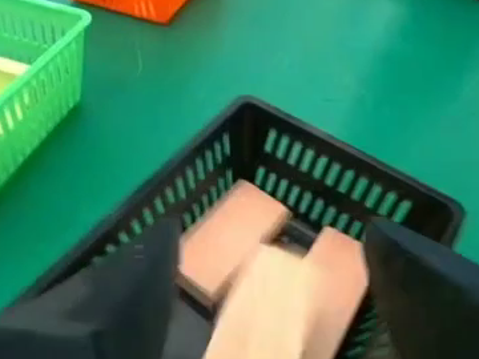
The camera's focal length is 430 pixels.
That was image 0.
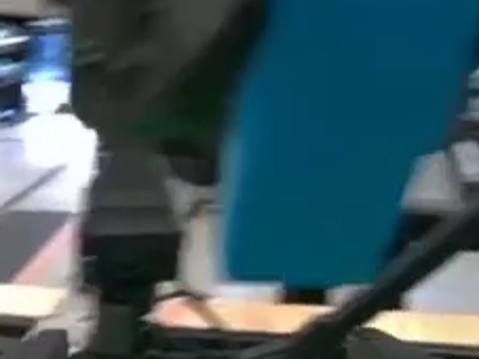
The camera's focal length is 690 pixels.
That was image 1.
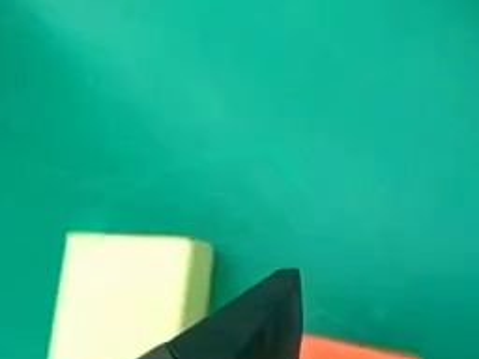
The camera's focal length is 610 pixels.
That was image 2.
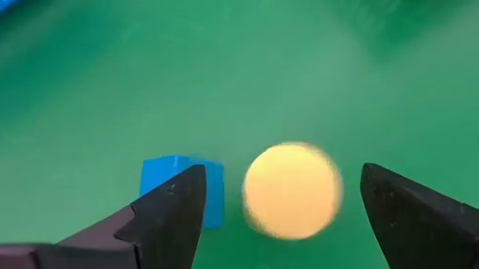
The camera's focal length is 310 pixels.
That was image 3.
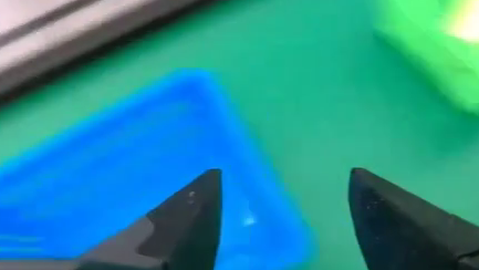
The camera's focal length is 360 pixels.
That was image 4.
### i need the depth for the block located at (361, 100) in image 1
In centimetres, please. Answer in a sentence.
The photo places the block located at (361, 100) in image 1 at a depth of 11.3cm.

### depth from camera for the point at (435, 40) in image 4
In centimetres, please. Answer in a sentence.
The estimated depth of the point at (435, 40) in image 4 from the camera is 20.2cm.

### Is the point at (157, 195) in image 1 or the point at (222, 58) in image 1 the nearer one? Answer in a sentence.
Weighing the point at (157, 195) in image 1 against the point at (222, 58) in image 1 for camera distance, the nearer is the point at (222, 58) in image 1.

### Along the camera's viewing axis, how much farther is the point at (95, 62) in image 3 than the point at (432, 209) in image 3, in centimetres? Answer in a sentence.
With the point at (432, 209) in image 3 set to zero depth, the point at (95, 62) in image 3 sits at 9.4cm.

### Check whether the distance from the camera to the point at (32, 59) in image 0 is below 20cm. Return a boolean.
False

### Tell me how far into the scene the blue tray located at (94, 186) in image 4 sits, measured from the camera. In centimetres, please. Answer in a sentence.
The blue tray located at (94, 186) in image 4 has a depth from the camera of 22.0cm.

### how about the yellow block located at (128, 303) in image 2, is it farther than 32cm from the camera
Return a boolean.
False

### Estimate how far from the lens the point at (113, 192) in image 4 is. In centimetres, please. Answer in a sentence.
Looking through the camera, the point at (113, 192) in image 4 is about 22.8cm away.

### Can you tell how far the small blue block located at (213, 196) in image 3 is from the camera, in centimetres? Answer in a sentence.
The small blue block located at (213, 196) in image 3 lies at roughly 14.1cm from the camera.

